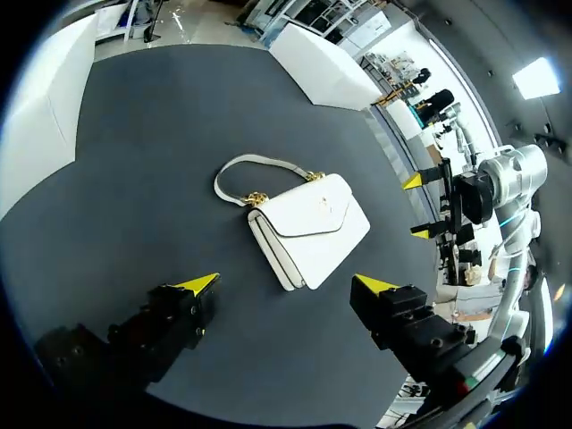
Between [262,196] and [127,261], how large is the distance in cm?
22.9

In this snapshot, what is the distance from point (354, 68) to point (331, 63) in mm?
224

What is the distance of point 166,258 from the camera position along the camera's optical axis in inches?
7.94

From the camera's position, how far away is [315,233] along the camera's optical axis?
0.883ft

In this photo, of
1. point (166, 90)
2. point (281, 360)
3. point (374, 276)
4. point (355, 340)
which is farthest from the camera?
point (374, 276)

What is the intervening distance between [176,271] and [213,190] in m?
0.128

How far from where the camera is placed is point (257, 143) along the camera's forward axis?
34.3 centimetres

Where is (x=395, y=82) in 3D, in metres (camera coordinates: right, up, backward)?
(2.989, 3.554, -3.581)

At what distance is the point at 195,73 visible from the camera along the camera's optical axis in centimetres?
30.7

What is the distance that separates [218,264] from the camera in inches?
9.41

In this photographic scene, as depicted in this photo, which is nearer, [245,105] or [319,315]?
[319,315]

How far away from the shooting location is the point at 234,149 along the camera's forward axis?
0.309 m

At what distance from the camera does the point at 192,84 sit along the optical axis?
296 millimetres

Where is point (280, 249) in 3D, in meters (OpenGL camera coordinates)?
(-0.007, -0.049, -0.252)

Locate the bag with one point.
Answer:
(308, 228)

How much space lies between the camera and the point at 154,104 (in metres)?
0.239

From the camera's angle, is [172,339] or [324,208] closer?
[172,339]

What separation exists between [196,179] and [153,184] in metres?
0.067
